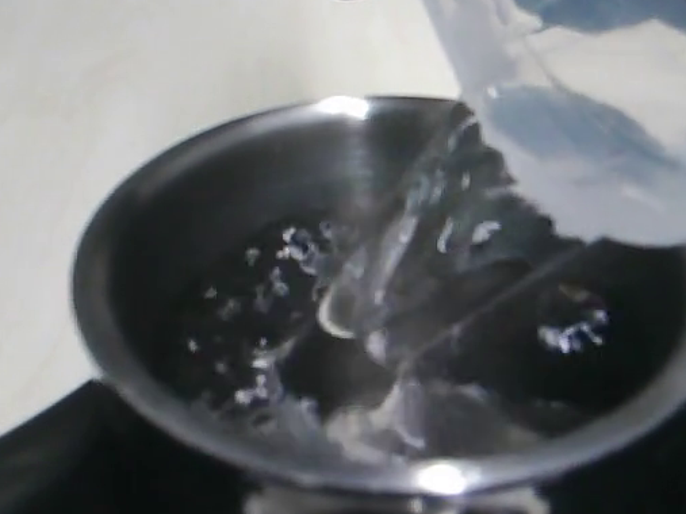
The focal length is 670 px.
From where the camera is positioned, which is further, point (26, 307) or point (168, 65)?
point (168, 65)

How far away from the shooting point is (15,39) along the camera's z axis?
0.364 metres

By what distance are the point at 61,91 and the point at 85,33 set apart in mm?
67

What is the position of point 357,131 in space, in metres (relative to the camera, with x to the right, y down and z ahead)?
(0.003, -0.026, 0.137)

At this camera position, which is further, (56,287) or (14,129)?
(14,129)

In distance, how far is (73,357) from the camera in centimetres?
21.1

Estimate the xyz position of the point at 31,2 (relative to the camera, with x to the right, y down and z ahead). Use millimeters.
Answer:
(-187, -153, 400)

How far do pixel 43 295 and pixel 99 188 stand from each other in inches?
2.35

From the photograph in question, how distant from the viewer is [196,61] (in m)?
0.360

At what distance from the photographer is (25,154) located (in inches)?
11.31

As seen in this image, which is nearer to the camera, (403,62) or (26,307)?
(26,307)

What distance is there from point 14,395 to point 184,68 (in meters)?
0.207

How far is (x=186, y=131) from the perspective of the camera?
308 millimetres

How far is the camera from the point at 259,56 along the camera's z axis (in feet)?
1.211

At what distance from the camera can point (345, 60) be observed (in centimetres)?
37.3

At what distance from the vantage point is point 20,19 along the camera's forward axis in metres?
0.382

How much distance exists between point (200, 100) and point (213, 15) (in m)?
0.105
